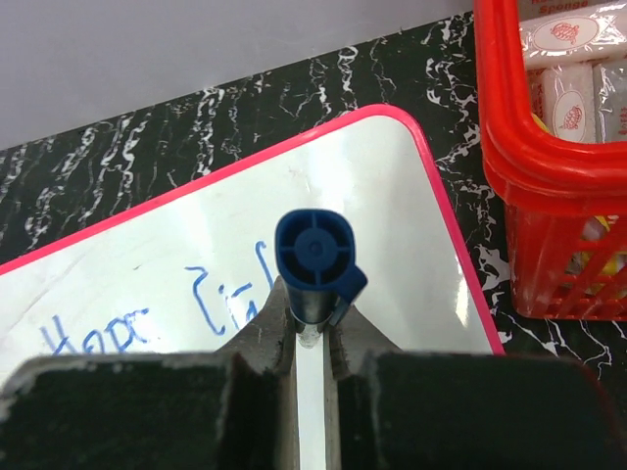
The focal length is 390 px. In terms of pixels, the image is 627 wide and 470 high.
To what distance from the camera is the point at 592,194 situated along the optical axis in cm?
9.9

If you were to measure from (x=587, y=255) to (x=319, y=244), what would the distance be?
0.528 ft

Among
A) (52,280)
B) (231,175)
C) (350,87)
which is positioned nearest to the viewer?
(231,175)

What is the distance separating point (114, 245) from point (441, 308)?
20.3 centimetres

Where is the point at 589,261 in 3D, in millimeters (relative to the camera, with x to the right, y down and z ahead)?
(127, 11, 177)

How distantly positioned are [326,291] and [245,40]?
0.549 metres

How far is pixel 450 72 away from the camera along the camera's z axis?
0.450 m

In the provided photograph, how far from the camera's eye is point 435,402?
0.032 m

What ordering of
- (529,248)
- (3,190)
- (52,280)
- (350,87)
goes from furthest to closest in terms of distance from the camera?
(3,190), (350,87), (52,280), (529,248)

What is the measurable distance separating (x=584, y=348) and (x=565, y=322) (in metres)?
0.021

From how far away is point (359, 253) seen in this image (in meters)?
0.220

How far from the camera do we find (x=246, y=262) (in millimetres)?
231

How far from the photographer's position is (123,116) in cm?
63.6

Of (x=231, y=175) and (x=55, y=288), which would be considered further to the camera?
(x=55, y=288)

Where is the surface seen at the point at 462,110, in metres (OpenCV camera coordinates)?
(0.160, -0.142, 0.419)

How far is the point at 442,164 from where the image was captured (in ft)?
1.294

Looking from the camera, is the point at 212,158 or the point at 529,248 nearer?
the point at 529,248

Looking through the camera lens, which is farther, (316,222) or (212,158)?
(212,158)

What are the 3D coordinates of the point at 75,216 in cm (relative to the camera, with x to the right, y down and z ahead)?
(-34.9, -3.2, 55.0)

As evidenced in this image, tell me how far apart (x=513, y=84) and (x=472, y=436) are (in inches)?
4.40

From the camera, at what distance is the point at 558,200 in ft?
0.356

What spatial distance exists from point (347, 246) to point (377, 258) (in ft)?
0.514

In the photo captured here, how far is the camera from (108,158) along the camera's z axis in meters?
0.593
